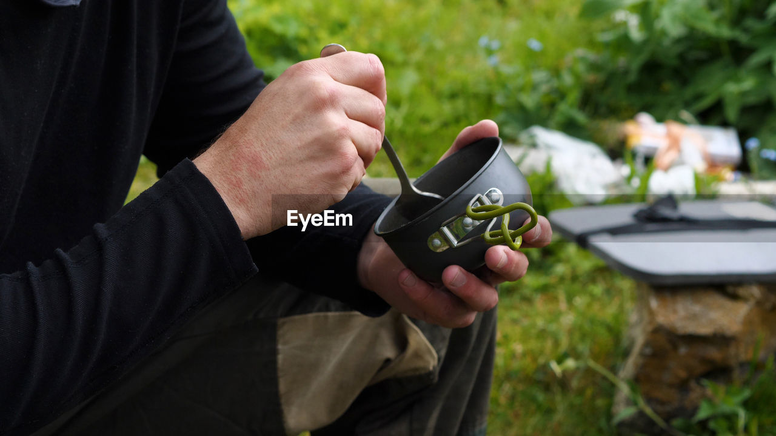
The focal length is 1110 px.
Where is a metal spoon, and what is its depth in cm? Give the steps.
Position in the image: (409, 190)
Endpoints: (328, 44), (423, 212)
Span in pixels = √((423 - 328)² + (212 - 44)²) = 193 px
Real span ≈ 15.0 cm
Depth = focal length × real span / span in pixels = 1110 × 15.0 / 193 = 86.3 cm
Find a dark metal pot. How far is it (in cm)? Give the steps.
Position in the image: (449, 215)
Endpoints: (402, 261), (510, 158)
Span in pixels = √((510 - 402)² + (261 - 158)²) = 149 px
Real span ≈ 10.6 cm
Depth = focal length × real span / span in pixels = 1110 × 10.6 / 149 = 79.0 cm
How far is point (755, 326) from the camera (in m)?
1.25
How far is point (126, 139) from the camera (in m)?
0.88
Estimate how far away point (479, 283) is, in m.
0.84
